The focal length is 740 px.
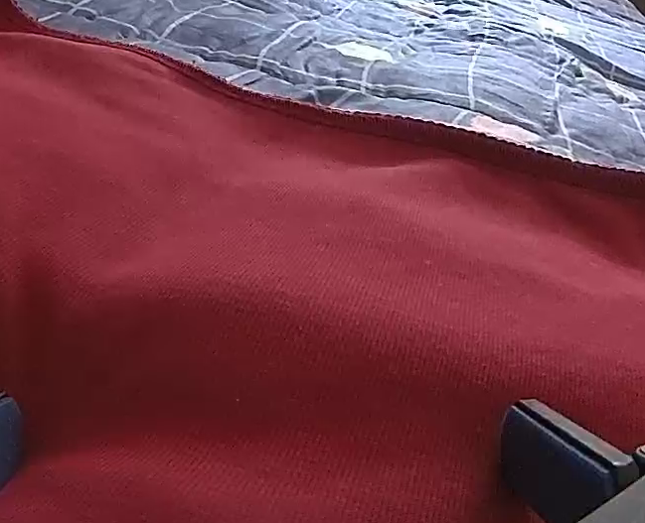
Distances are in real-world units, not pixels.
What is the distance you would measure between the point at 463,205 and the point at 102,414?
0.16 meters

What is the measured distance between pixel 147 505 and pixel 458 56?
493mm

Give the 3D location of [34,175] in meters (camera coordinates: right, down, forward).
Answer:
(-0.086, -0.025, 0.208)

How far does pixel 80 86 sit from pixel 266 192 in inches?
4.12

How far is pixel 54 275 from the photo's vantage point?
0.578 feet

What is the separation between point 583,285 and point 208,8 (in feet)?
1.28

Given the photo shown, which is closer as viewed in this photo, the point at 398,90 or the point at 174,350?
the point at 174,350

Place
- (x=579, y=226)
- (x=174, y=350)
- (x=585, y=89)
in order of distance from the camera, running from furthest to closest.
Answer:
1. (x=585, y=89)
2. (x=579, y=226)
3. (x=174, y=350)

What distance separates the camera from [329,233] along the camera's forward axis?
0.21m

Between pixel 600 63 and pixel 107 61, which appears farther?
pixel 600 63

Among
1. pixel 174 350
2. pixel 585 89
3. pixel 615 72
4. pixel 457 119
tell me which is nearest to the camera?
pixel 174 350

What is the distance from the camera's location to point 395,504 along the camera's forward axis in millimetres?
141

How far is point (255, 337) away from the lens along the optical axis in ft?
0.55

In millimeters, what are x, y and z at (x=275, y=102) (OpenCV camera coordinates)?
(-20, -69, 319)

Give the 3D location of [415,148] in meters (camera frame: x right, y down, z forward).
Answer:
(0.040, -0.048, 0.312)

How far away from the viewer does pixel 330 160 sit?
290 millimetres

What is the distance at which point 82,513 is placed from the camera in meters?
0.13

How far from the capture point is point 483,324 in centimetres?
18.8

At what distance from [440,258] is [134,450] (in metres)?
0.11

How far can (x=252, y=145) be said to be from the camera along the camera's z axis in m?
0.28

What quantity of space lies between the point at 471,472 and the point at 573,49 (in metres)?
0.63

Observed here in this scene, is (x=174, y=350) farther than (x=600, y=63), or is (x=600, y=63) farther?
(x=600, y=63)

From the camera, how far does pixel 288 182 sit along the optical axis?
0.810ft
